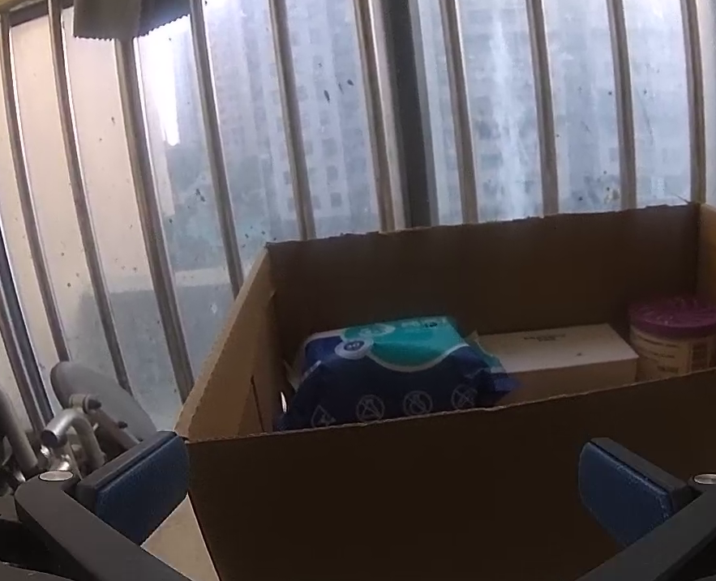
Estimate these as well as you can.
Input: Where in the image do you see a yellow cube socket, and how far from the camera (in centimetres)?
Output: Not in the image.
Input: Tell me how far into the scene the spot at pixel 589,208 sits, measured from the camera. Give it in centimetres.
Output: 86.7 cm.
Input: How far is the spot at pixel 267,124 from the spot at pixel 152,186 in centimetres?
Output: 21.7 cm.
